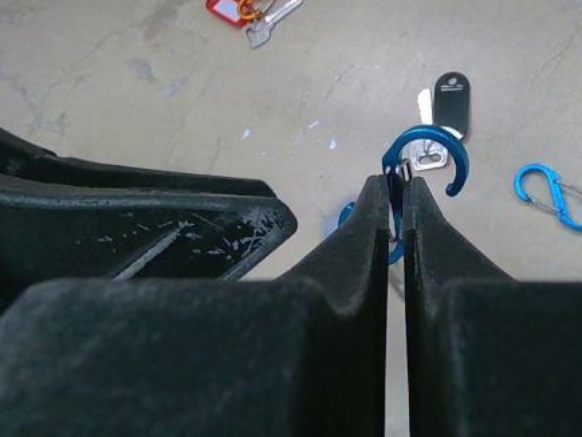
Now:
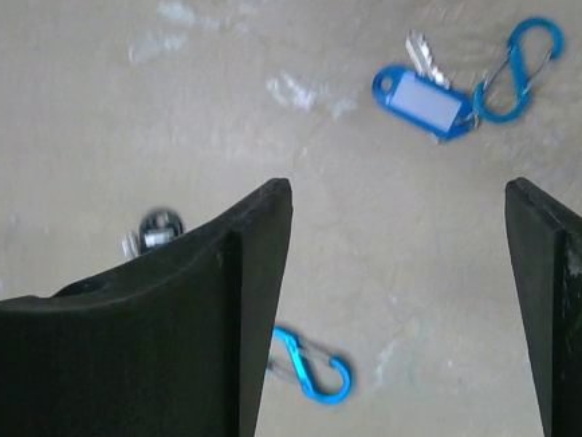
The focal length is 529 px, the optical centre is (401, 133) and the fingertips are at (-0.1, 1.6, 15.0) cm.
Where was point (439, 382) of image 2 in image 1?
out of view
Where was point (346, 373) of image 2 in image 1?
out of view
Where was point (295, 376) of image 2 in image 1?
[551, 205]
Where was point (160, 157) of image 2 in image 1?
[459, 36]
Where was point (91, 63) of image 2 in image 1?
out of view
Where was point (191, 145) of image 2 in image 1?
[486, 29]
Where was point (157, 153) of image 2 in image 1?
[458, 34]
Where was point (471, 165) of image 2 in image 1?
out of view
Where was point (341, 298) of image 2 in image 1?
out of view
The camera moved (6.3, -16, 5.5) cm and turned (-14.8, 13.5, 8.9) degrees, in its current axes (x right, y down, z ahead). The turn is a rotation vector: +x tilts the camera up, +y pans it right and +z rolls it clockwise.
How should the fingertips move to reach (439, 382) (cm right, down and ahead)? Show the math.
Match in image 1: out of view, so can't triangulate
Depth ≈ 24.5 cm
Right of the camera ≈ 1.7 cm
Down from the camera ≈ 11.7 cm
From the fingertips = (right, down, depth) - fingertips = (1.7, 11.7, 24.5) - (-0.1, 1.6, 15.0) = (1.8, 10.1, 9.5) cm
Would closing now pinch that exact spot? no
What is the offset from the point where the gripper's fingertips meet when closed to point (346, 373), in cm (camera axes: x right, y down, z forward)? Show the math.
Match in image 1: out of view, so can't triangulate
Depth ≈ 24.6 cm
Right of the camera = (x - centre x) * depth / focal length = (346 - 401) * 24.6 / 529 = -2.6 cm
Down from the camera = (y - centre y) * depth / focal length = (373 - 133) * 24.6 / 529 = 11.2 cm
From the fingertips = (right, down, depth) - fingertips = (-2.6, 11.2, 24.6) - (-0.1, 1.6, 15.0) = (-2.5, 9.6, 9.6) cm
Would closing now pinch that exact spot? no
